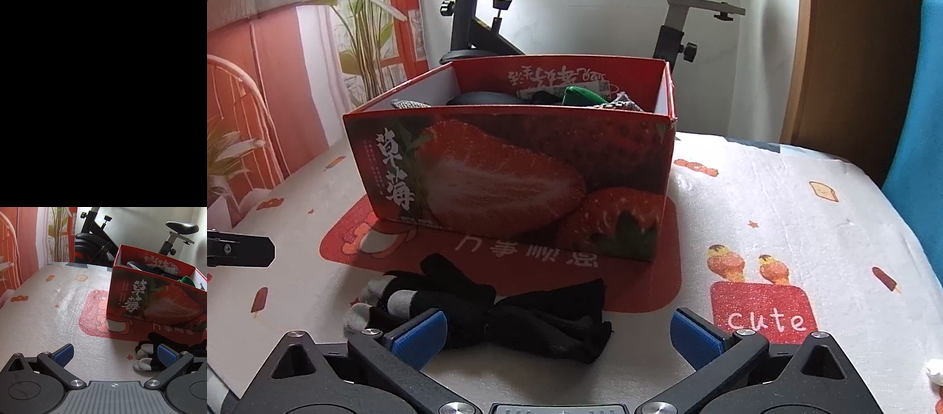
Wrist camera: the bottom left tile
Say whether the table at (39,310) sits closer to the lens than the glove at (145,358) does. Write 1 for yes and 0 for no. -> 0
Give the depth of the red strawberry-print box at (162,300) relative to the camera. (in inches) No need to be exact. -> Around 11 in.
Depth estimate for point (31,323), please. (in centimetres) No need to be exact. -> It's 28 cm away.
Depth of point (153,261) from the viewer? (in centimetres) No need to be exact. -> Looks like 42 cm.
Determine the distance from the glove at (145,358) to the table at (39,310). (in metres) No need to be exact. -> It comes to 0.28 m.
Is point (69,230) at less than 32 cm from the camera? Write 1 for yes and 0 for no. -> 0
